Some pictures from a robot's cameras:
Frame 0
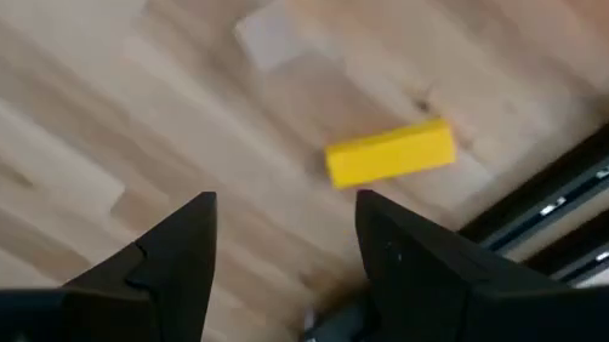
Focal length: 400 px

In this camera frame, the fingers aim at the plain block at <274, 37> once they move up.
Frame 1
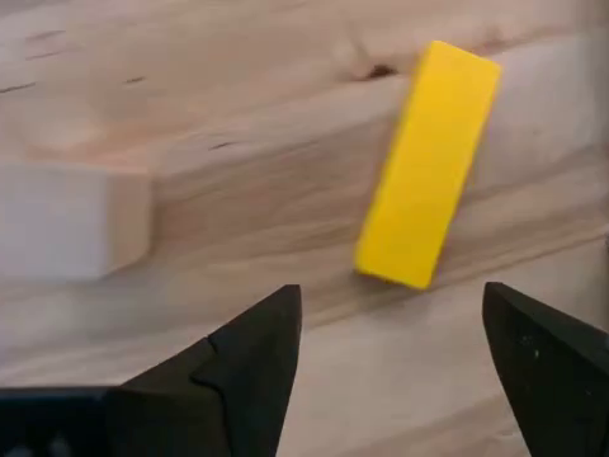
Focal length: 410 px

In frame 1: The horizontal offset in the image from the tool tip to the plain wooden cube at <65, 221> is 9 cm to the left.
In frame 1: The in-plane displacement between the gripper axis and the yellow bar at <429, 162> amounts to 1 cm to the right and 3 cm up.
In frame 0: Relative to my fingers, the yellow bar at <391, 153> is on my right.
